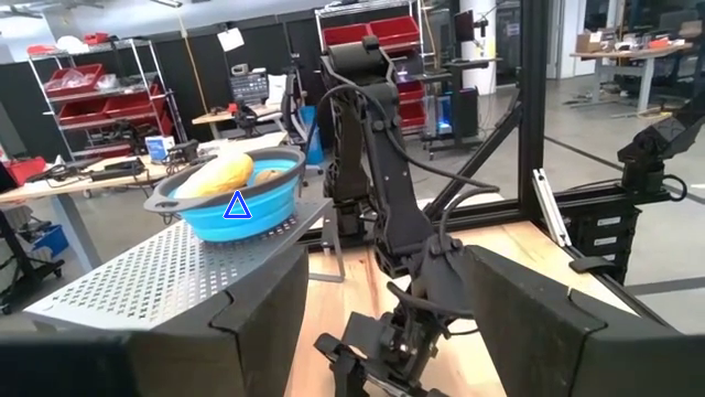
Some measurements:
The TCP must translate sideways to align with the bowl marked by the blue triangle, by 5.8 in to the left.
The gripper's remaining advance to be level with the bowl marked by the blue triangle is 11.4 in.
